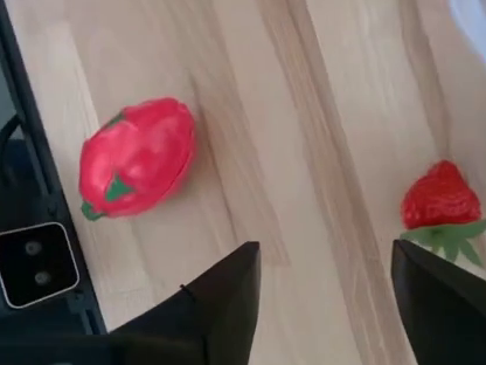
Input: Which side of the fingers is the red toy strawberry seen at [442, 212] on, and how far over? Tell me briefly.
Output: Just about 48 millimeters to the right.
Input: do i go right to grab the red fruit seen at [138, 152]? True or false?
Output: False.
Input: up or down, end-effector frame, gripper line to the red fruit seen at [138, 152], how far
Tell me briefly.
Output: Just 12 millimeters up.
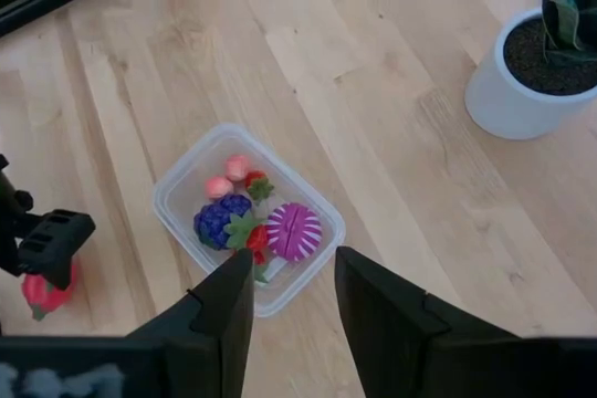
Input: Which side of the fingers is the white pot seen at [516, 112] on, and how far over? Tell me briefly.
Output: Just about 218 millimeters to the right.
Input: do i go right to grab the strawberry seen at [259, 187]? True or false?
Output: False.
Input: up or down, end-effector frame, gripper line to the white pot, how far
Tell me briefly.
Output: Just 19 millimeters up.
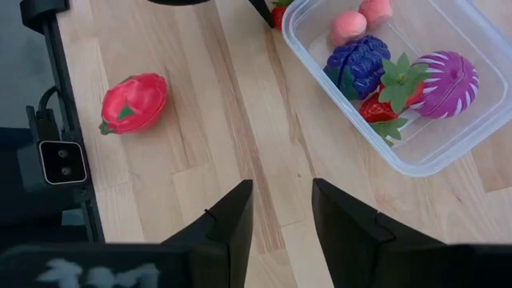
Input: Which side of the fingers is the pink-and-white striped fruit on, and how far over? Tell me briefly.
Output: Just about 137 millimeters to the right.
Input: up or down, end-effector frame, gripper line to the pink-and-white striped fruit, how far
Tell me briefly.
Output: Just 31 millimeters up.
